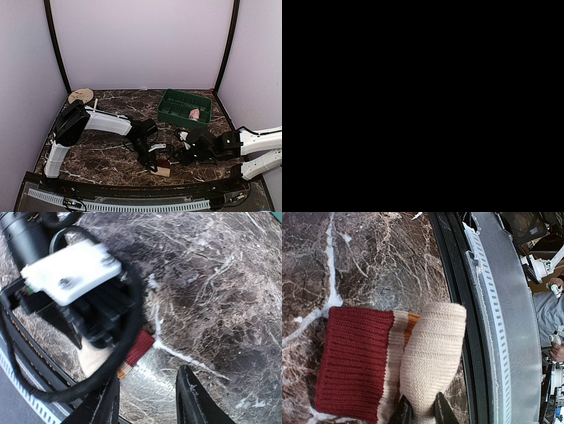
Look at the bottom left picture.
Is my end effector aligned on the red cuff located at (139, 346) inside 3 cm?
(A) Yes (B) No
(B) No
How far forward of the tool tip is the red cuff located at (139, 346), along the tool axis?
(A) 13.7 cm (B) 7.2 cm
(B) 7.2 cm
